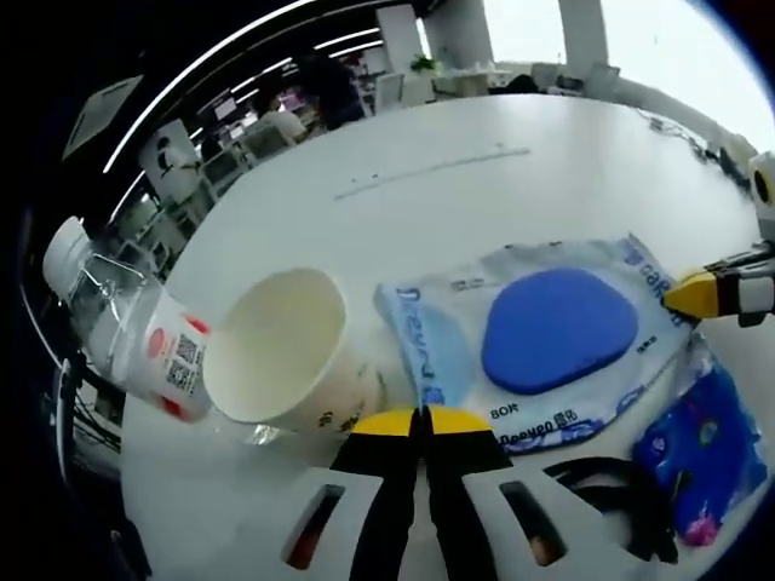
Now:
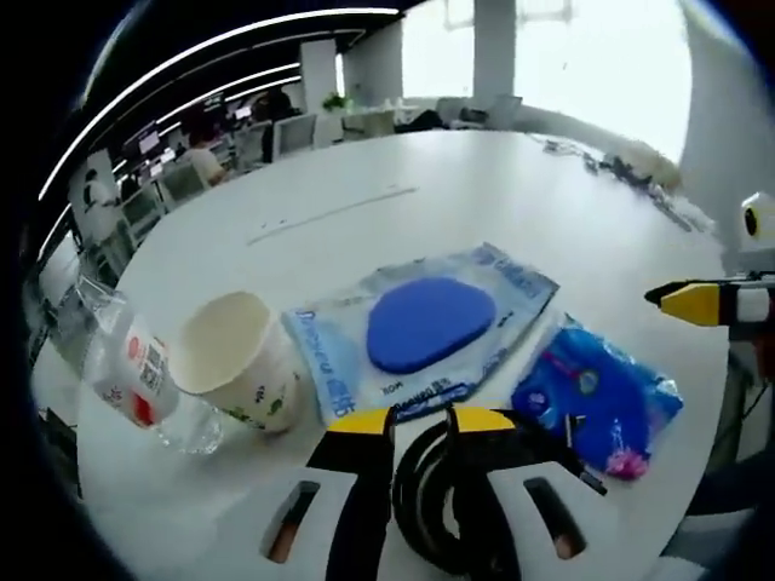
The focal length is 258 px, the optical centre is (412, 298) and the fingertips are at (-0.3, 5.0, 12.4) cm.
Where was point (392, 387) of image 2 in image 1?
[505, 410]
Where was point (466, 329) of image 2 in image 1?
[604, 349]
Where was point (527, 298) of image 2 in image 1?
[673, 321]
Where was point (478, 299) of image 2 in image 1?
[622, 310]
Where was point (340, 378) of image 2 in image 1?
[441, 386]
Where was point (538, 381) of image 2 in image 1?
[665, 425]
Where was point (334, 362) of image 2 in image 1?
[438, 365]
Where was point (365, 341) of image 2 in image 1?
[480, 343]
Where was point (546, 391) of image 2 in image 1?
[669, 437]
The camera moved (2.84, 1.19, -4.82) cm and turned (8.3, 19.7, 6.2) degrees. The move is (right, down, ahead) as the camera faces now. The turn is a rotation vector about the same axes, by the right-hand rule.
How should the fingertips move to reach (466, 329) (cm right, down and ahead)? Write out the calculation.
Match in image 1: (604, 349)
Lens distortion: too large to triangulate
Depth ≈ 19.5 cm
Right of the camera = (x - centre x) · depth / focal length = (466 - 412) · 19.5 / 258 = 4.1 cm
Down from the camera = (y - centre y) · depth / focal length = (329 - 298) · 19.5 / 258 = 2.3 cm
Offset = (right, down, depth) - fingertips = (4.1, 2.3, 19.5) - (-0.3, 5.0, 12.4) = (4.4, -2.7, 7.1) cm
Is that point where the fingertips would close? no
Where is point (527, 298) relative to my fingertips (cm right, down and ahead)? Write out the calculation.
Match in image 1: (673, 321)
Lens distortion: too large to triangulate
Depth ≈ 21.1 cm
Right of the camera ≈ 10.1 cm
Down from the camera ≈ 0.0 cm
Offset = (right, down, depth) - fingertips = (10.1, 0.0, 21.1) - (-0.3, 5.0, 12.4) = (10.4, -5.0, 8.7) cm
Is that point where the fingertips would close? no
